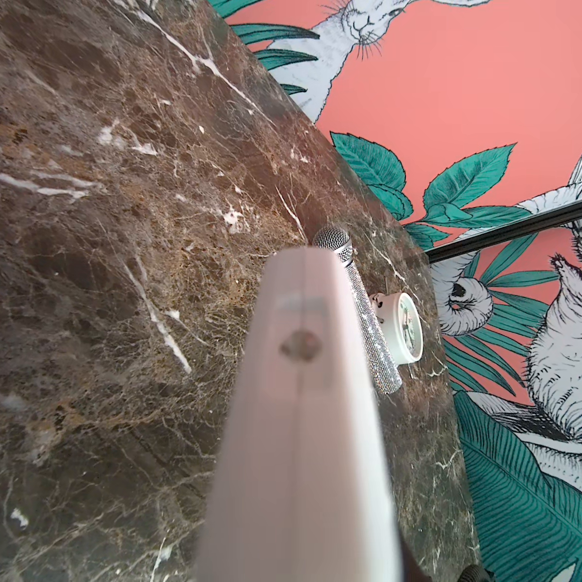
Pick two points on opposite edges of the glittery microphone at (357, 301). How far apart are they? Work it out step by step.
Real span ≈ 23.4 cm
Edges: (325, 227), (396, 390)
Apparent span = √((396 - 325)² + (390 - 227)²) = 178 px
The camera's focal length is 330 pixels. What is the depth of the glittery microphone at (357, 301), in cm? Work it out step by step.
Depth = focal length × real span / apparent span = 330 × 23.4 / 178 = 43.4 cm
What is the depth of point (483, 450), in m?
0.792
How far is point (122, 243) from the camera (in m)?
0.225
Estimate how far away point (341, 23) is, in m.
0.438
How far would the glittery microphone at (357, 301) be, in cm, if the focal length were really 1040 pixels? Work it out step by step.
Depth = focal length × real span / apparent span = 1040 × 23.4 / 178 = 136.7 cm
